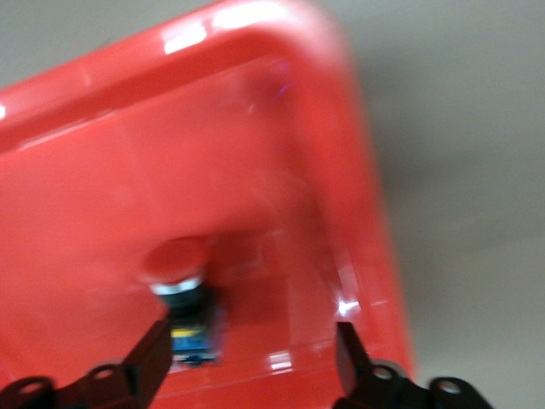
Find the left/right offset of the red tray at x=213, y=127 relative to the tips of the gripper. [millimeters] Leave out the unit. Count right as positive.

-23

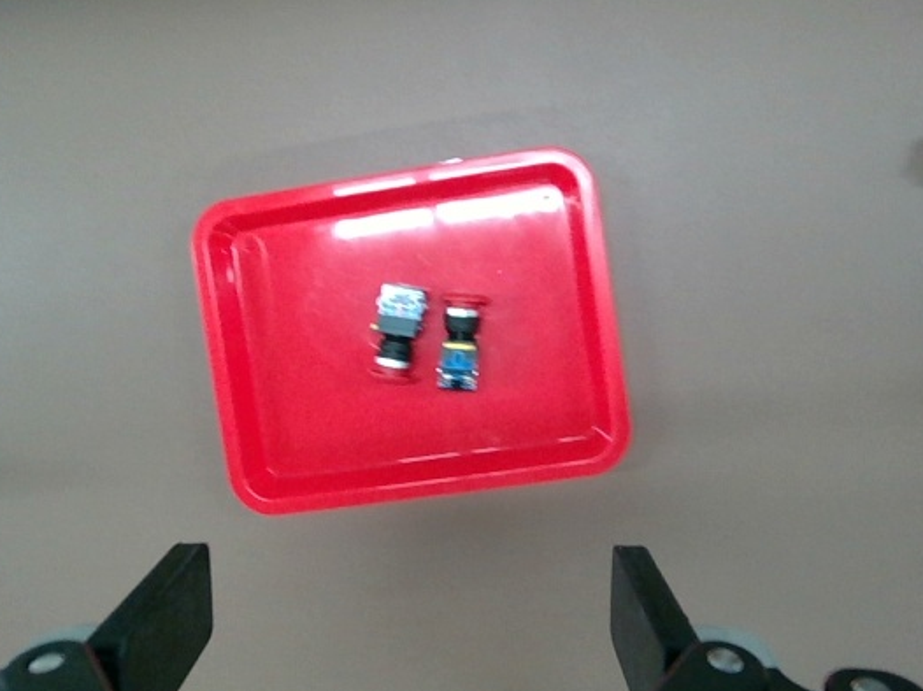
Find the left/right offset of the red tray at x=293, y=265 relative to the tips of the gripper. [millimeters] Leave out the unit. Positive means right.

-130

